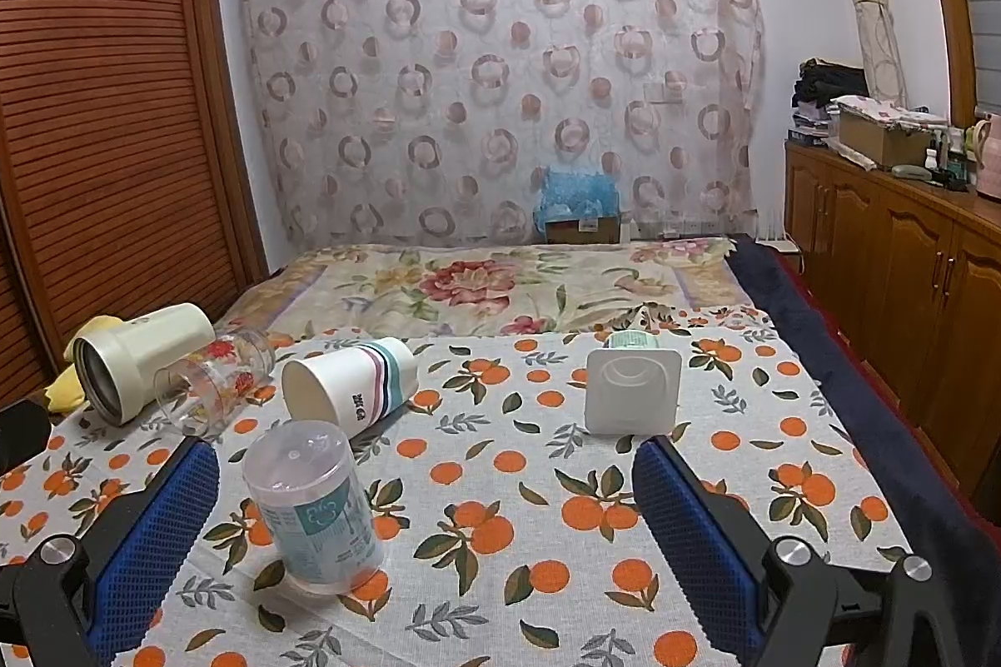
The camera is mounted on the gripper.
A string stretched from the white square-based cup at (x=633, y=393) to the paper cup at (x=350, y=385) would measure 19.0 centimetres.
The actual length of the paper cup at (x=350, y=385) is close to 10.0 centimetres.
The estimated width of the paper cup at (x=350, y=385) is 6.1 centimetres.
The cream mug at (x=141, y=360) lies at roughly 41.3 centimetres from the camera.
